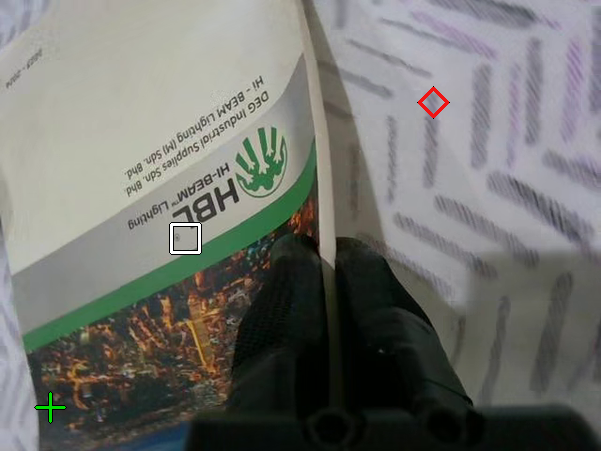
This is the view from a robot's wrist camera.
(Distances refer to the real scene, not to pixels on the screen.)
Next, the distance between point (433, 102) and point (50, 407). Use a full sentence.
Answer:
In the real scene, point (433, 102) and point (50, 407) are separated by 0.193 m, point to point.
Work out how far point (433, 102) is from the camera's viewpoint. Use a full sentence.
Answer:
The z-distance from the camera to point (433, 102) is 0.115 m.
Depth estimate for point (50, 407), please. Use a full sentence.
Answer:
The camera is separated from point (50, 407) by 0.162 m.
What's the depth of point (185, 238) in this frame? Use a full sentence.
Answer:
The camera is separated from point (185, 238) by 0.128 m.
